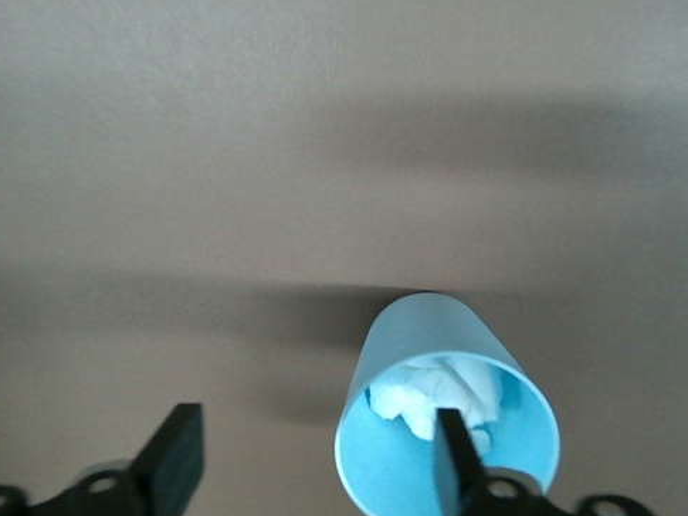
Lateral shift needed to align the end effector with the pale grey-blue plastic cup @ [383, 462], in cm?
right by 2.2
Give the vertical distance between the gripper's pointing direction and the pale grey-blue plastic cup @ [383, 462] in the hand-mounted camera view. Measure in cm.
down by 2.7
How far ahead of your fingertips is the pale grey-blue plastic cup @ [383, 462], counting only the way the gripper faces, in cm? Leave out the unit.
4.5
